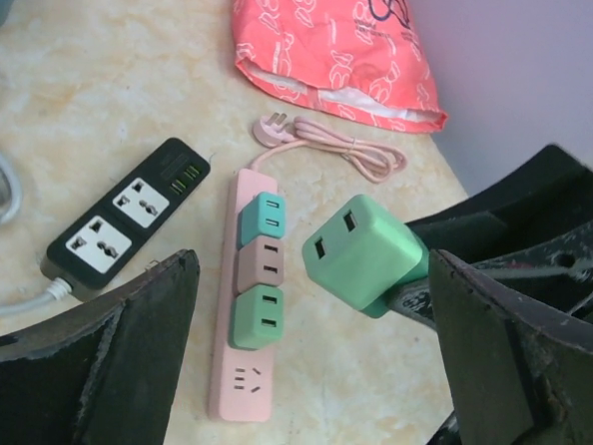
Query: From the gripper's fingertips, which is farther away: the pink power strip seen at (242, 367) or the green USB charger plug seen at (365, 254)?
Result: pink power strip
Query: Given that the black power strip seen at (92, 249) won't move, must the pink power strip seen at (242, 367) go left or right to reach it?
Result: left
Query: The pink power strip seen at (242, 367) won't move. To reach it, does the black power strip seen at (92, 249) go up or down in the image?
Result: down
Query: Would a 8 in forward shift leave the gripper's fingertips beyond the black power strip seen at (92, 249)?
Result: Yes.
